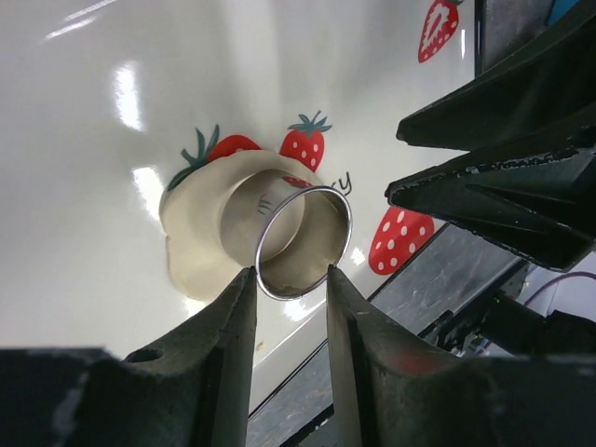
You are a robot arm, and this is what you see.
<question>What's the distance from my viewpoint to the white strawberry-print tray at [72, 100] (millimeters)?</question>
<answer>144 millimeters</answer>
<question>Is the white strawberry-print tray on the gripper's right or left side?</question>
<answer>Left</answer>
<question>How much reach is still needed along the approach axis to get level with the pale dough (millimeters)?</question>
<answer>37 millimeters</answer>
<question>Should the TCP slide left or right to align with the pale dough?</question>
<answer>Left</answer>
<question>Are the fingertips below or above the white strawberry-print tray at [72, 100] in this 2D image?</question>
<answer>Below</answer>
